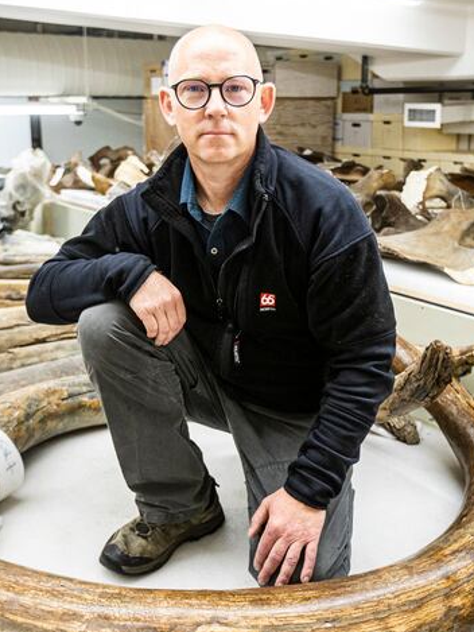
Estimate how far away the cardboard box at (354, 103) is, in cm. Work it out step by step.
Edges: (339, 102), (373, 102)
Real size: about 27.2 cm
Size in pixels = 373 - 339 = 34 px
Focal length: about 740 px
Distance = focal length * real size / size in pixels = 740 * 27.2 / 34 = 592.0 cm
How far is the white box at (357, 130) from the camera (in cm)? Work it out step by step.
Edges: (337, 130), (373, 130)
Real size: about 28.8 cm
Size in pixels = 373 - 337 = 36 px
Distance = focal length * real size / size in pixels = 740 * 28.8 / 36 = 592.0 cm
